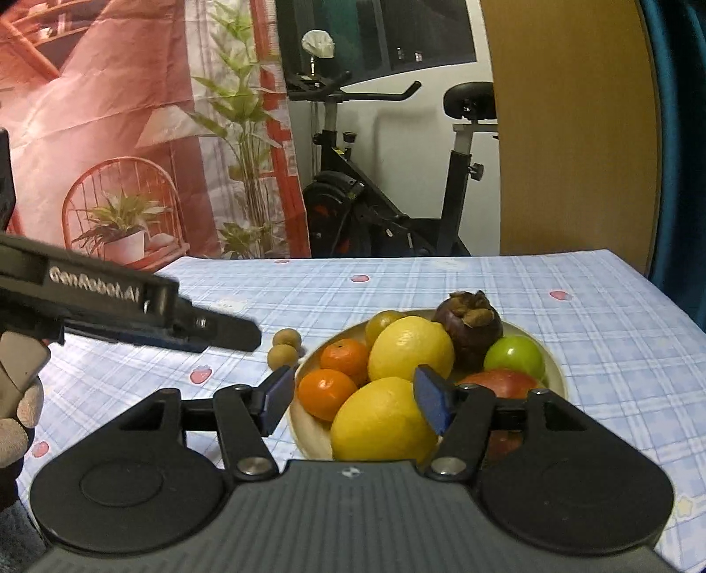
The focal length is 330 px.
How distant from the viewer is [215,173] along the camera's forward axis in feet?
3.278

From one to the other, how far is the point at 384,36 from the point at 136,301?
1.649 meters

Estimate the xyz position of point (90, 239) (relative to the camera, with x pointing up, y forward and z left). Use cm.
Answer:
(15.6, 75.0, 76.9)

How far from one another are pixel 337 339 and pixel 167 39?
1125 millimetres

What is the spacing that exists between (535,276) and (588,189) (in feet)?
0.740

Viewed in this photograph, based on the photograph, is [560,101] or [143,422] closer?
[143,422]

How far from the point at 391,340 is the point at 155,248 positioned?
0.970m

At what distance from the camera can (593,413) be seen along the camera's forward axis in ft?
0.585

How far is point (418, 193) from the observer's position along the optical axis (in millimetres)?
1343

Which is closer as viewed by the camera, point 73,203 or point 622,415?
point 622,415

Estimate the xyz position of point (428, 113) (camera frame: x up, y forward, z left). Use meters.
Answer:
(0.707, 1.152, -0.306)

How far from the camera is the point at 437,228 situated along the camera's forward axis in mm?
1048

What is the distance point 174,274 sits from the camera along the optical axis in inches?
23.45

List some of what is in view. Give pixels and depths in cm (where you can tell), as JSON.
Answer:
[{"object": "mangosteen", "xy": [471, 321], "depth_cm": 21.9}, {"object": "cream plate", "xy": [308, 437], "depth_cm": 19.9}, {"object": "wooden panel", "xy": [574, 131], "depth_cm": 40.8}, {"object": "red apple", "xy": [502, 382], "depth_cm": 15.3}, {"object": "green fruit", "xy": [515, 355], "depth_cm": 19.1}, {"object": "exercise bike", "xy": [373, 208]}]

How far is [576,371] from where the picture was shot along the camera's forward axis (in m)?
0.220

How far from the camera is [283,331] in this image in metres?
0.303

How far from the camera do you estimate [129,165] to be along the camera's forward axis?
783 mm

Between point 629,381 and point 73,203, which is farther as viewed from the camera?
point 73,203
